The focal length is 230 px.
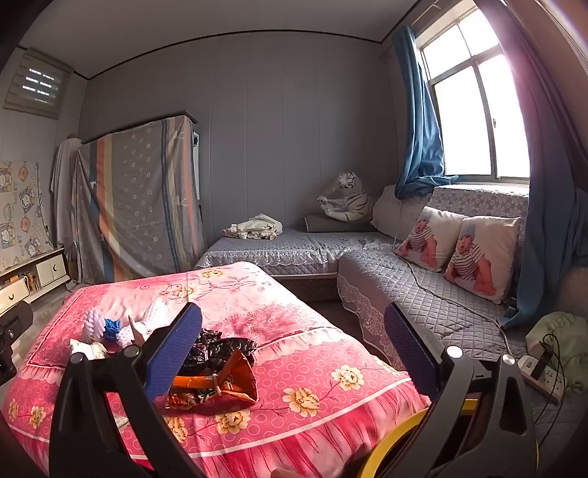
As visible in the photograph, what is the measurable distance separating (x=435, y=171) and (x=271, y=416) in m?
2.040

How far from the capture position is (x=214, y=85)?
2.050 metres

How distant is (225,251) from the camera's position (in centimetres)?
151.4

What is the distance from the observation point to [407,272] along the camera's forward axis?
1044 mm

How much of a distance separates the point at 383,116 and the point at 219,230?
236.5cm

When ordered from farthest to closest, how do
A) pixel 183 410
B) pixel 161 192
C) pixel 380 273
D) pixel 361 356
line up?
pixel 161 192, pixel 380 273, pixel 361 356, pixel 183 410

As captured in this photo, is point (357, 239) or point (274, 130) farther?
point (274, 130)

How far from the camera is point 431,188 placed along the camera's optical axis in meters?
1.501

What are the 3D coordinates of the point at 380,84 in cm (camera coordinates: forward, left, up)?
(222.9, -110.4, 198.0)

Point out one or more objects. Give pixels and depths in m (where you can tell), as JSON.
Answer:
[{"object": "power strip", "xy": [544, 375]}, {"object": "grey quilted sofa", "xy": [423, 279], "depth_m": 0.944}, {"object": "orange wrapper", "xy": [224, 386], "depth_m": 0.218}]

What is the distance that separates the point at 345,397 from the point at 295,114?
255.5 cm

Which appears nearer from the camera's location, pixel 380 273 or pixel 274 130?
pixel 380 273

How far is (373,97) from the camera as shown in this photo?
2262mm

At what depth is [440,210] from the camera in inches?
51.03

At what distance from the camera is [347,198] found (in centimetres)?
222.0

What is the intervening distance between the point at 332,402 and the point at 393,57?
3297 millimetres

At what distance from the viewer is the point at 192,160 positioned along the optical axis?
6.183 feet

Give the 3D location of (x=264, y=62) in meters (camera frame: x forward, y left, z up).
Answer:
(2.058, 0.350, 2.095)
